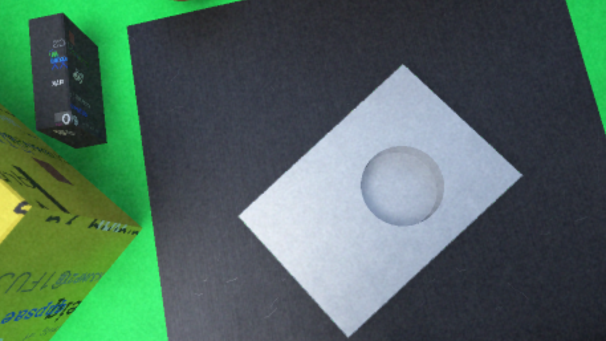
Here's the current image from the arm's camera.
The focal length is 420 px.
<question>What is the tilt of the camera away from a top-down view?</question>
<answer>13 degrees</answer>
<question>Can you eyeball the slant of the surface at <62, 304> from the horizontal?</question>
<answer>90 degrees</answer>
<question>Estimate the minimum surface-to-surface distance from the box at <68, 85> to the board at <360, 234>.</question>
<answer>0.08 meters</answer>
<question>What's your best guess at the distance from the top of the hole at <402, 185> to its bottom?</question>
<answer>0.01 meters</answer>
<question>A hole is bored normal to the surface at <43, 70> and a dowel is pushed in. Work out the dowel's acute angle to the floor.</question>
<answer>90 degrees</answer>
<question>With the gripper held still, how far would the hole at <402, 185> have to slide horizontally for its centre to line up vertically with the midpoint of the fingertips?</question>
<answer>0.09 meters</answer>
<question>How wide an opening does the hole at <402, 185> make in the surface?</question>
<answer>0.03 meters</answer>
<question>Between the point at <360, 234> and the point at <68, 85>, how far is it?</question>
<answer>0.14 meters</answer>
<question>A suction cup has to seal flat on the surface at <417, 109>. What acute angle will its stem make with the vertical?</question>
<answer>0 degrees</answer>
